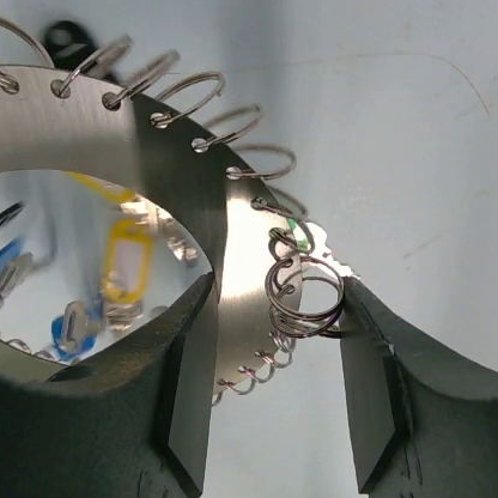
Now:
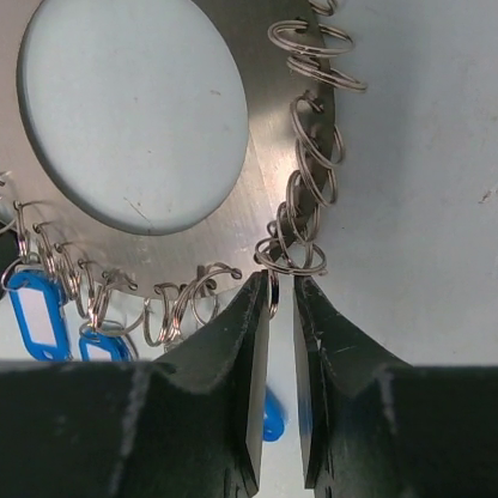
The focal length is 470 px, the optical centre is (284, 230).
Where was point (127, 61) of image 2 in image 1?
out of view
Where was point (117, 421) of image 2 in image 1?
on the gripper
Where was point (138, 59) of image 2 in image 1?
out of view
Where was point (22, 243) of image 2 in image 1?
out of view
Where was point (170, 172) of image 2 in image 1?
out of view
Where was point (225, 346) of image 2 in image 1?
on the gripper
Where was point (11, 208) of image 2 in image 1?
out of view
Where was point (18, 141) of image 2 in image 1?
out of view
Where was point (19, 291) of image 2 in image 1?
out of view
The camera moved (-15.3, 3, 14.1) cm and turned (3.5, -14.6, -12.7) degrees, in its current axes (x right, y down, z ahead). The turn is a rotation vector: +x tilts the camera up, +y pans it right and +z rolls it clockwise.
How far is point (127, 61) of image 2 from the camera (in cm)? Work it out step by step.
Match in image 1: out of view, so can't triangulate
Depth by eye ≈ 15.2 cm
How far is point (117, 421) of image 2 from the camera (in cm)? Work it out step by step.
Match in image 1: it moves with the camera, so can't triangulate
Depth by eye ≈ 3.2 cm
